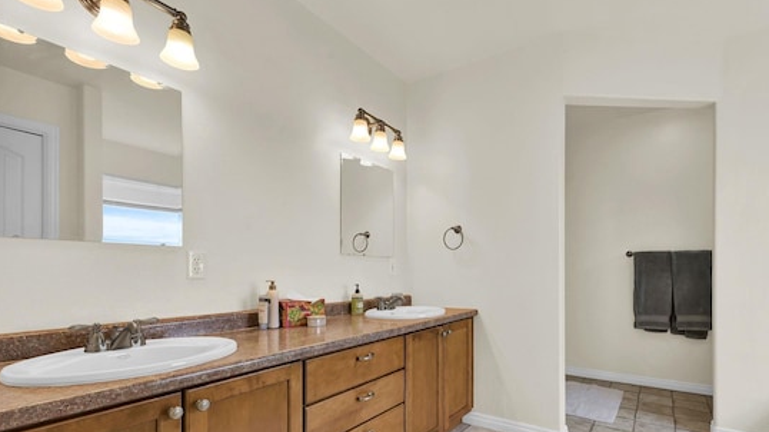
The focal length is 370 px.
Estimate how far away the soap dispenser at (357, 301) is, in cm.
235.0
